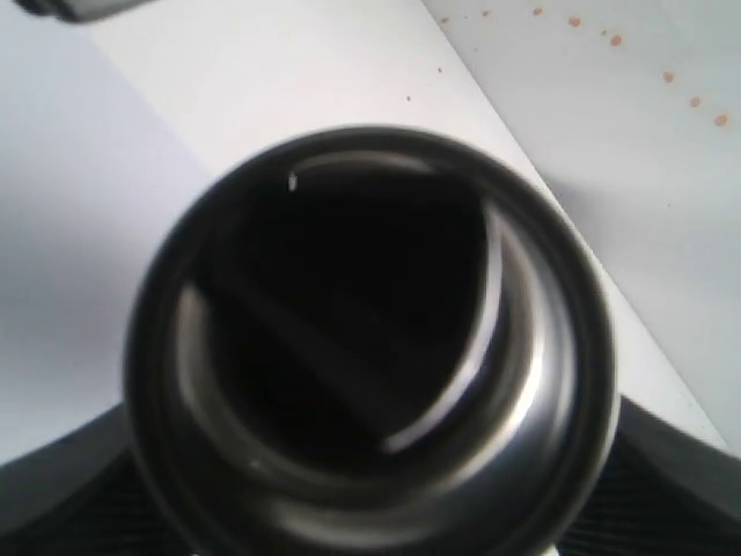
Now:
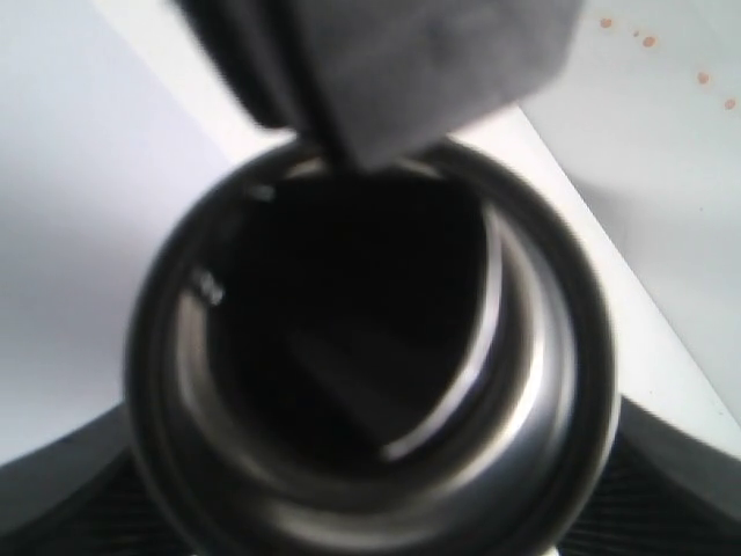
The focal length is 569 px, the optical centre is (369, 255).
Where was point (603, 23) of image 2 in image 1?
[572, 22]
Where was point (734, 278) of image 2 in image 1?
[700, 272]
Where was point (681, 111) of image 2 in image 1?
[647, 108]
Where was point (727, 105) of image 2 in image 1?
[693, 103]
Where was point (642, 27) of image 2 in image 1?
[608, 26]
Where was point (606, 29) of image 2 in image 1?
[575, 28]
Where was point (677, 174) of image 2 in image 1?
[645, 170]
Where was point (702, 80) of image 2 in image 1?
[667, 79]
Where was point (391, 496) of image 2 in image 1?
moved
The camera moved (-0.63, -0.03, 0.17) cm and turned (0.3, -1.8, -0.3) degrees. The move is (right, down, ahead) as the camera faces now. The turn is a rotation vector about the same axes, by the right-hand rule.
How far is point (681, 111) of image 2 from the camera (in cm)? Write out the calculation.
Match in image 1: (647, 108)
Lens distortion: small
With the camera's turn undone = (647, 108) rotated by (-0.3, 1.8, 0.3) degrees = (670, 110)
Shift in x = 670 − 681 = -11 px
Pixels from centre = 670 − 369 = 301 px
Depth = (focal length × move right − pixels from centre × move ahead) / shift = (569 × (-0.63) − 301 × 0.17) / (-11) = (-358.47 − 51.17) / (-11) = -409.64 / (-11) = 37.2 cm
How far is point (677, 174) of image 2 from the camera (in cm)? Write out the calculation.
Match in image 1: (645, 170)
Lens distortion: small
With the camera's turn undone = (645, 170) rotated by (-0.3, 1.8, 0.3) degrees = (668, 173)
Shift in x = 668 − 677 = -9 px, too small to triangulate
Depth ≈ 41.2 cm
